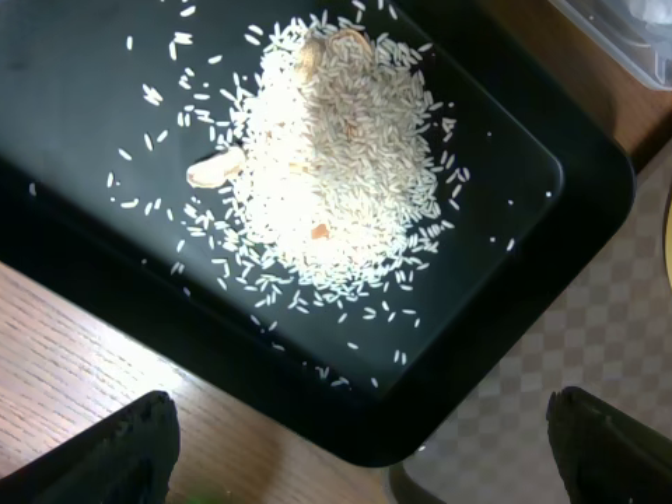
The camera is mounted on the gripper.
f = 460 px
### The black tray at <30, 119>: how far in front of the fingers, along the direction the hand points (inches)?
5.0 in

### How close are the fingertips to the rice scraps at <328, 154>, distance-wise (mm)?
139 mm

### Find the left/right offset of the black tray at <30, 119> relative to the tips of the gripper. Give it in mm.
left by 142 mm

